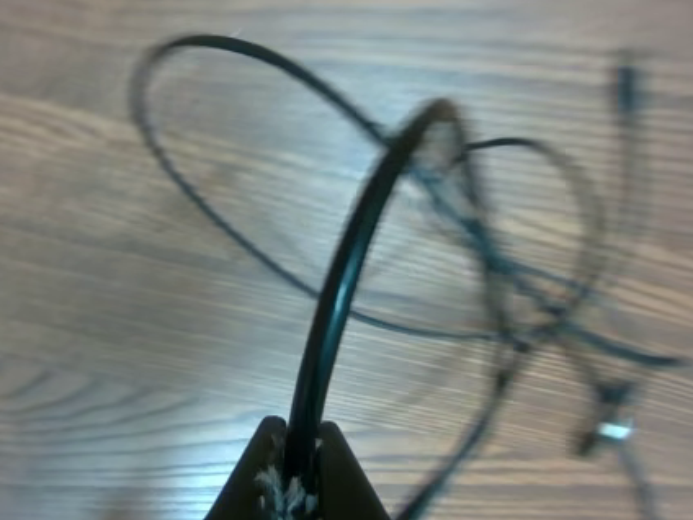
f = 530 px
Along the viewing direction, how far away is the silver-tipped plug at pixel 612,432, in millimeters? 396 millimeters
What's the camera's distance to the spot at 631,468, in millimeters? 404 millimeters
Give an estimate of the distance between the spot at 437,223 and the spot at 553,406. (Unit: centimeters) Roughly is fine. 16 centimeters
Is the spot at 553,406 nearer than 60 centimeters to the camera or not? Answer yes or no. yes
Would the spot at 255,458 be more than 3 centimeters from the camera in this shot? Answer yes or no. yes
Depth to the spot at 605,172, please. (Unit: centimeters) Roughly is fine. 37 centimeters
